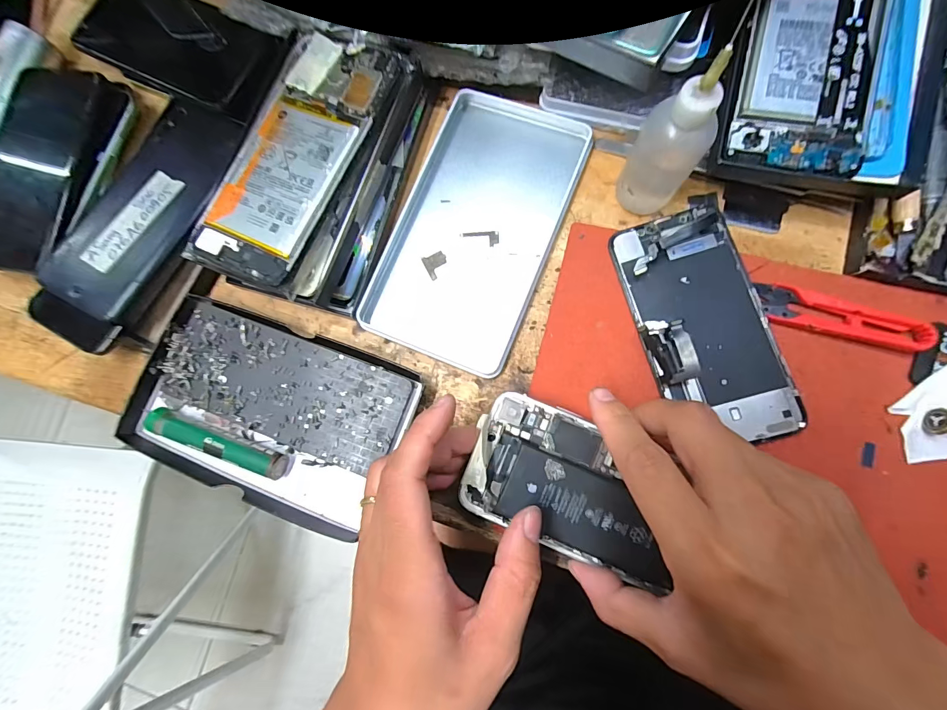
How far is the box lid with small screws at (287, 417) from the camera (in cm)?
25.8
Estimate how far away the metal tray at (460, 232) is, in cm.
27.3
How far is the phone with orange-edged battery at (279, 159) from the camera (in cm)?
24.8
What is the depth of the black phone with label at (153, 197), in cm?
27.7
